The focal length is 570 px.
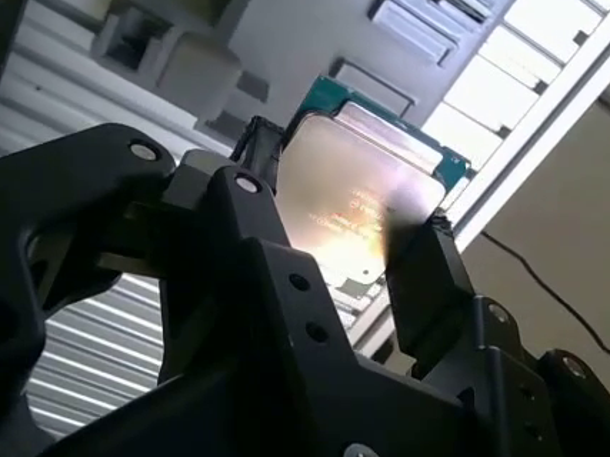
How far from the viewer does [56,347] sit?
0.519m

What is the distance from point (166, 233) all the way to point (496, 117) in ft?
1.137

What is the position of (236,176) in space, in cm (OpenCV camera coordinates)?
(-1.3, -1.0, 11.2)

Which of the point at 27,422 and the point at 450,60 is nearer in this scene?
the point at 27,422

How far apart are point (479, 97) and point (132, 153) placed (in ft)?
1.098

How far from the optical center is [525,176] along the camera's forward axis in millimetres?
421

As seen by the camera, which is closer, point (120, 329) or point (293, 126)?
point (293, 126)

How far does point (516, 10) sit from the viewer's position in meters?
0.358

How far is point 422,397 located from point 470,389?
16 mm

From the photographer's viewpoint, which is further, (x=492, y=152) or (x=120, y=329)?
(x=120, y=329)

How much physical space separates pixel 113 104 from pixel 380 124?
0.308 metres

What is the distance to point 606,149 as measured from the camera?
1.299 m

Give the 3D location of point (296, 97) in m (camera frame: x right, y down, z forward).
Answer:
(-0.006, -0.089, 0.384)

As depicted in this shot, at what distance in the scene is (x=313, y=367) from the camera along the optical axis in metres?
0.072

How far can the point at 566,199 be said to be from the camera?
1377 mm

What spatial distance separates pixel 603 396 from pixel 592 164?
138.6 cm

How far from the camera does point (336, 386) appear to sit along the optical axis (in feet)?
0.236

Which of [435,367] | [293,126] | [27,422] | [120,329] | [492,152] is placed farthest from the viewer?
[120,329]

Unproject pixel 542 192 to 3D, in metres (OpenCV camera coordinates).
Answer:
(0.586, -0.090, 1.367)

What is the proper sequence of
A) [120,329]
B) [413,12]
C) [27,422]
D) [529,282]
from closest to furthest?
1. [27,422]
2. [413,12]
3. [120,329]
4. [529,282]

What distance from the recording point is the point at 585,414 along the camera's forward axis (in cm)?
10.1

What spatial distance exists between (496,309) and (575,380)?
2.0 cm

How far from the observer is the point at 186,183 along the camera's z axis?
0.363 ft
